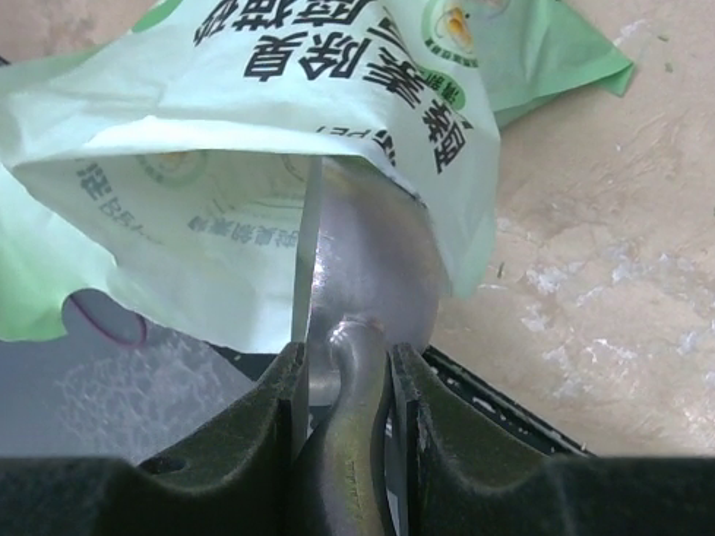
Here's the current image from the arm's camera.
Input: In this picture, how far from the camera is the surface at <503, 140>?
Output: The surface at <503, 140> sits about 37.4 centimetres away.
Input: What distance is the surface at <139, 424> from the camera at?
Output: The camera is 59.7 centimetres from the surface at <139, 424>.
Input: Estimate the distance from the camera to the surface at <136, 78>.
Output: 25.1 centimetres or so.
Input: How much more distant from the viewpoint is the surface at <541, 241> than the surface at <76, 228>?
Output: Looks like 13.6 centimetres.
